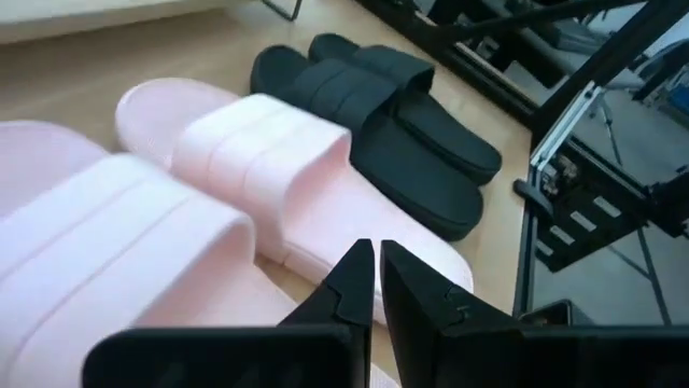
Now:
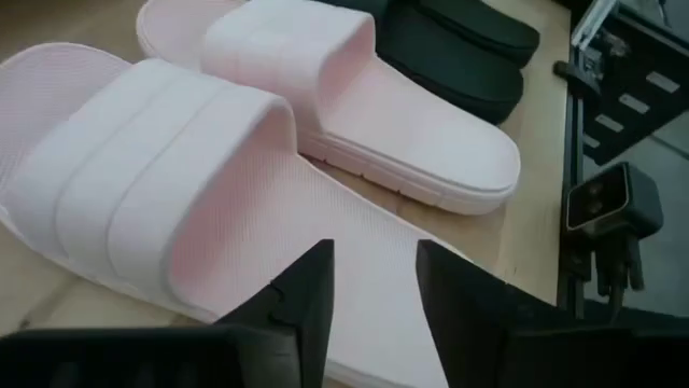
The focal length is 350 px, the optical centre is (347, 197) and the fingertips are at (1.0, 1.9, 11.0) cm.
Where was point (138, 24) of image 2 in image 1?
[118, 110]
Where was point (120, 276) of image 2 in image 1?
out of view
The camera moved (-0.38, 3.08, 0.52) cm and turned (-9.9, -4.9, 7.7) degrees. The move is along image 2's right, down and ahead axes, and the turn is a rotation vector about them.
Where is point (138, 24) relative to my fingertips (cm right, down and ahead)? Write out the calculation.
Same point in image 1: (118, 110)
Lens distortion: small
With the camera's turn undone = (118, 110) rotated by (9.9, 4.9, -7.7) degrees = (135, 79)
Parallax in y = 79 - 24 = 55 px
Pixels from centre = 79 - 197 = -118 px
Depth = (focal length * move down - pixels from centre * move ahead) / parallax = (350 * 3.08 - (-118) * 0.52) / 55 = (1078 - (-61.36)) / 55 = 1139.36 / 55 = 20.7 cm
Right of the camera ≈ -12.6 cm
Down from the camera ≈ -10.4 cm
Offset = (right, down, depth) - fingertips = (-12.6, -10.4, 20.7) - (1.0, 1.9, 11.0) = (-13.6, -12.3, 9.7) cm
Between the fingers? no
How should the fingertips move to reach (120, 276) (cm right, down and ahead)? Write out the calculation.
Same point in image 1: out of view, so can't triangulate
Depth ≈ 12.5 cm
Right of the camera = (x - centre x) * depth / focal length = (120 - 347) * 12.5 / 350 = -8.1 cm
Down from the camera = (y - centre y) * depth / focal length = (276 - 197) * 12.5 / 350 = 2.8 cm
Offset = (right, down, depth) - fingertips = (-8.1, 2.8, 12.5) - (1.0, 1.9, 11.0) = (-9.1, 0.9, 1.5) cm
Between the fingers? no
